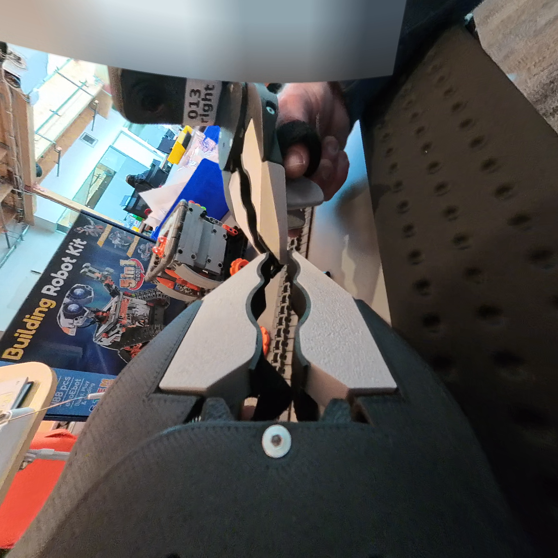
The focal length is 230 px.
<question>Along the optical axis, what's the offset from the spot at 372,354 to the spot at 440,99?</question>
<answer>10.8 centimetres.</answer>
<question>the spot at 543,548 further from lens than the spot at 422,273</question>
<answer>No.</answer>
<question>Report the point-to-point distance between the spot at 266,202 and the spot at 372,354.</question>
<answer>11.1 centimetres.</answer>
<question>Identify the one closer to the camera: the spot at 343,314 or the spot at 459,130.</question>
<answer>The spot at 343,314.</answer>
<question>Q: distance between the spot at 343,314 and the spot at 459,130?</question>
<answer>16.7 centimetres.</answer>
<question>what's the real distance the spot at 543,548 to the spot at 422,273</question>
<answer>11.2 centimetres.</answer>
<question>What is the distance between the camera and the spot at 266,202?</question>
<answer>14.9 centimetres.</answer>
